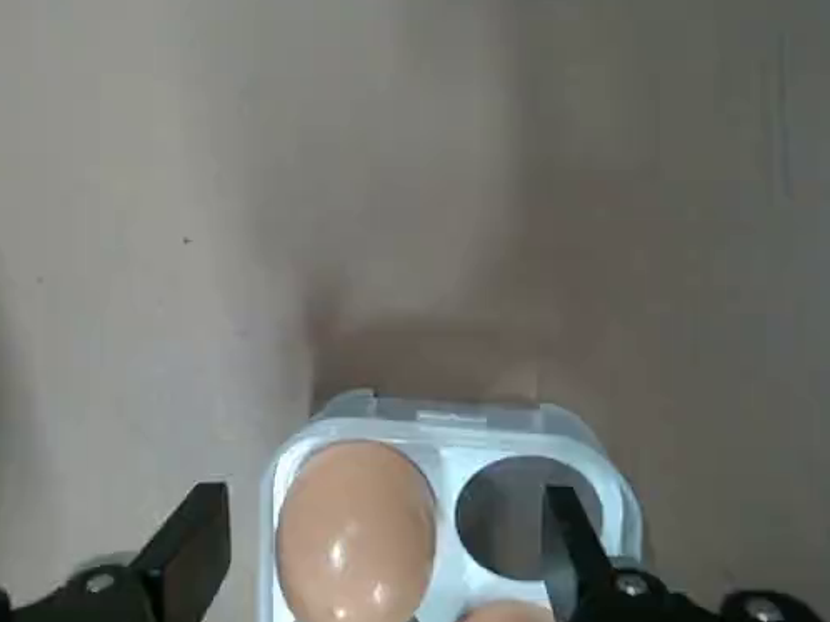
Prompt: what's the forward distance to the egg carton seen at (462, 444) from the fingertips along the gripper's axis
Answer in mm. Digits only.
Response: 16

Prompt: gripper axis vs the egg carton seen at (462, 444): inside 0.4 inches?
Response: no

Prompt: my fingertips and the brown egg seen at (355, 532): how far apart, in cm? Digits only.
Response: 1.0

